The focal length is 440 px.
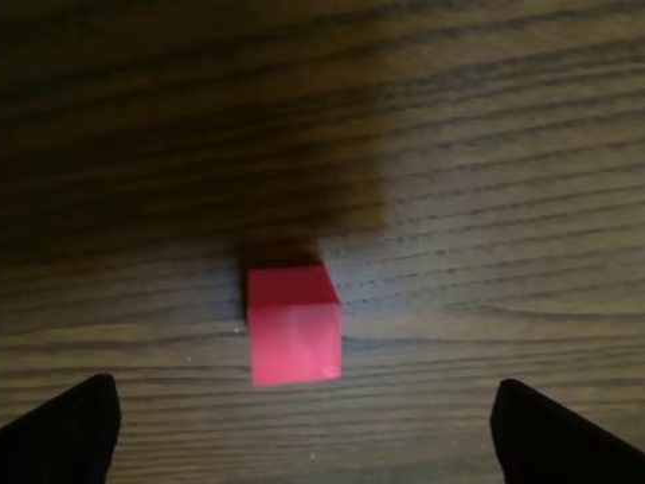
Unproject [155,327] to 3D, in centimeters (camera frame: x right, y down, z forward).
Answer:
(-5.5, 2.8, 14.1)

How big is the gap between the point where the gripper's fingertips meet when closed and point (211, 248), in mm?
59

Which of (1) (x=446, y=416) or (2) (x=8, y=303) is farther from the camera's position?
(1) (x=446, y=416)

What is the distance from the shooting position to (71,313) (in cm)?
13.5

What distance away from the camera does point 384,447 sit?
0.17 metres

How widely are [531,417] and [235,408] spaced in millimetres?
108

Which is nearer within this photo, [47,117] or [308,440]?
[47,117]

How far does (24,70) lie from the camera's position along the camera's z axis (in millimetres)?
109

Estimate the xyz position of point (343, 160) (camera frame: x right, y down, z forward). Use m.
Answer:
(0.006, -0.024, 0.131)

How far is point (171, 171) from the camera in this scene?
124mm

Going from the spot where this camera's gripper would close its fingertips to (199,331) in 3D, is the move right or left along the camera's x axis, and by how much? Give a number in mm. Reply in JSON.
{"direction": "left", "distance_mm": 36}

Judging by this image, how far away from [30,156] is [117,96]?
0.03 metres

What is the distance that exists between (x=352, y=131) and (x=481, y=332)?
0.09m

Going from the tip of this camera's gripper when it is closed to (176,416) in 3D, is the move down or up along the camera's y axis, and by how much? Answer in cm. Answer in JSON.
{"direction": "down", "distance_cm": 2.7}

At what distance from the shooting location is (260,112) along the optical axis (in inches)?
4.83

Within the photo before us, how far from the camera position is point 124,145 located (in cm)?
12.0

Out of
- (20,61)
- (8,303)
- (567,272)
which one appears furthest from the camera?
(567,272)

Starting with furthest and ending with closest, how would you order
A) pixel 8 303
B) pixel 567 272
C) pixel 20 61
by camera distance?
1. pixel 567 272
2. pixel 8 303
3. pixel 20 61

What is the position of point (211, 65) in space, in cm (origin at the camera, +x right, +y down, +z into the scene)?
(-3.0, -4.8, 11.6)

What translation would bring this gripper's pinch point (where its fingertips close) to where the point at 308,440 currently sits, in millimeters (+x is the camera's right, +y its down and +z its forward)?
(-1, 41, 71)

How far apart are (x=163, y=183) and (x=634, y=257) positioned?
0.17 meters

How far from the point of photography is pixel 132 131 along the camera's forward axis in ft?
0.39

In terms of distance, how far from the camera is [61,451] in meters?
0.08

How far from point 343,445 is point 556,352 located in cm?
9.1

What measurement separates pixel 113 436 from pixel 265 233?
68 mm

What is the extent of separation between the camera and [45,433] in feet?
0.24

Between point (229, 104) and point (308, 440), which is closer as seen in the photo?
point (229, 104)
